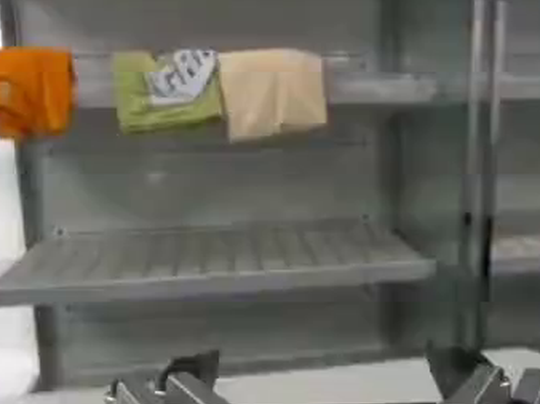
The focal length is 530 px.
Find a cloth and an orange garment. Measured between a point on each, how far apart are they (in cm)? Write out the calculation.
Cloth: pixel (270, 79), depth ≈ 98.2 cm
Orange garment: pixel (15, 79), depth ≈ 90.5 cm
Difference in the image plane ≈ 43.6 cm
Depth difference = 98.2 - 90.5 = 7.7 cm
Total distance = √(difference in the image plane² + depth difference²) = √(43.6² + 7.7²) = 44.3 cm
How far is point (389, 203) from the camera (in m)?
1.44
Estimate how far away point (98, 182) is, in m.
1.33
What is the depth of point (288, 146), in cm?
138.0
